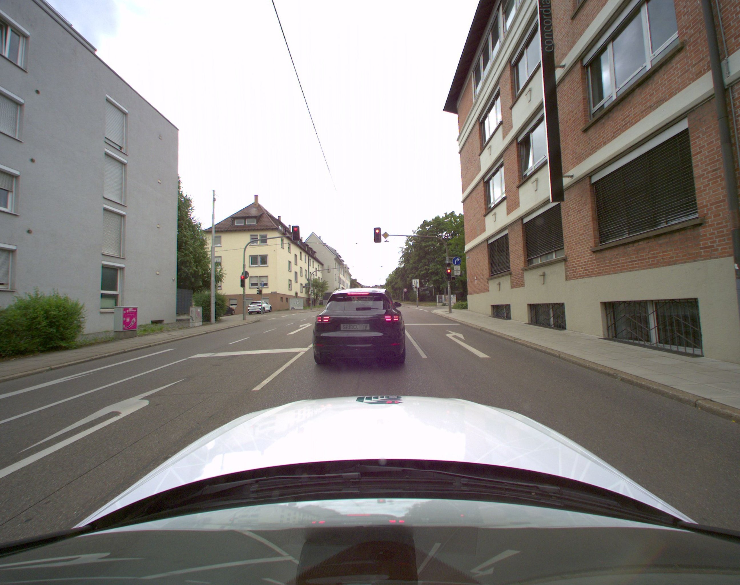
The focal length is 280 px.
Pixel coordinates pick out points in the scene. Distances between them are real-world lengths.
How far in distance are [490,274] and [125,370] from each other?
15.9 meters

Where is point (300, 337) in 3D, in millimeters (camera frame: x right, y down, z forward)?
(-2710, 1671, 10092)

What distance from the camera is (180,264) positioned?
1959cm

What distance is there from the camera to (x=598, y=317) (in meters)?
8.09

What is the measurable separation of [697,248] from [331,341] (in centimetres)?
756

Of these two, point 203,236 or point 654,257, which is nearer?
point 654,257

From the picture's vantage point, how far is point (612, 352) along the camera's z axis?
6.19m

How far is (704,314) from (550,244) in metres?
5.47

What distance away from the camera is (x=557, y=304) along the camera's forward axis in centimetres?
1008

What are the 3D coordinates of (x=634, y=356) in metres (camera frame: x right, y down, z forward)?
(5.41, 1.35, 5.77)

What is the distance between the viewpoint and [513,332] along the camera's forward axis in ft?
31.4

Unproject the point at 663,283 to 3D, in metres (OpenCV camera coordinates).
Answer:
(6.47, -0.15, 6.22)

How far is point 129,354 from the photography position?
882 cm

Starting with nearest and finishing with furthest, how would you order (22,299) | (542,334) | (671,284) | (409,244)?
(671,284) → (542,334) → (22,299) → (409,244)

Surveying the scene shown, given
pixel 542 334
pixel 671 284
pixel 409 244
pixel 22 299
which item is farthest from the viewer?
pixel 409 244

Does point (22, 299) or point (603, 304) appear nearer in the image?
point (603, 304)

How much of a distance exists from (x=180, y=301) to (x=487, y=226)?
20240mm

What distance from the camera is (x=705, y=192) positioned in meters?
5.42

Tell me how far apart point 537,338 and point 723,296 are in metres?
3.76

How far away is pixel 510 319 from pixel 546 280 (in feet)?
10.9

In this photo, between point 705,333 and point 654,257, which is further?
point 654,257

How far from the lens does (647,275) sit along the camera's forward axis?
21.7ft

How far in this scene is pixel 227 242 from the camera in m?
38.0
